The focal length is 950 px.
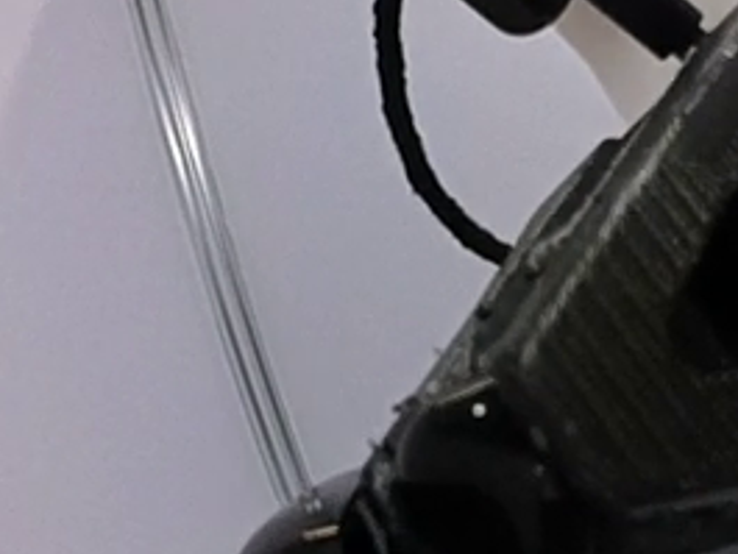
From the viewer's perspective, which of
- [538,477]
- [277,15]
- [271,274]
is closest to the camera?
[538,477]

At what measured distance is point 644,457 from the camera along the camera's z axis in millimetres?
68

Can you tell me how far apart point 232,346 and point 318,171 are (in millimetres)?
218

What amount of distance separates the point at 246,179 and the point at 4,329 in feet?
1.055

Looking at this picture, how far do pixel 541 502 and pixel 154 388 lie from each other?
2.917 feet

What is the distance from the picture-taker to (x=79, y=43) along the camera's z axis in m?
0.946

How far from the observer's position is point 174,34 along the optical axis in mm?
1028

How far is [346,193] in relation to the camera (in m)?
0.943

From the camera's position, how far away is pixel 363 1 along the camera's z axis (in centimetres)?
89.5

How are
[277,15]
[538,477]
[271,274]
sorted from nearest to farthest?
[538,477]
[277,15]
[271,274]

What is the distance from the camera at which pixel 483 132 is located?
85.2 cm

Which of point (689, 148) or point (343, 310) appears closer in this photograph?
point (689, 148)

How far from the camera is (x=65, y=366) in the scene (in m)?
0.842

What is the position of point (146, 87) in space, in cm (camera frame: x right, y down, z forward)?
(-24.8, -20.5, 101.6)

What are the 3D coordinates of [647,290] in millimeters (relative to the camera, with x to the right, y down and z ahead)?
(23, 1, 75)

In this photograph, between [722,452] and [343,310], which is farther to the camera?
[343,310]

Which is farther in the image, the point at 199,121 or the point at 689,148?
the point at 199,121

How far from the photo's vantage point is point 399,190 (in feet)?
2.985

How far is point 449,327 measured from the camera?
2.973 feet

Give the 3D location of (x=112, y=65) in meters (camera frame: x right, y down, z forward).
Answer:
(-0.279, -0.223, 0.984)

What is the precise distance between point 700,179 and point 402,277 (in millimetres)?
841

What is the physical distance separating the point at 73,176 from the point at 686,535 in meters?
0.896

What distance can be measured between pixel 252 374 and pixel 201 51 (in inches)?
13.89
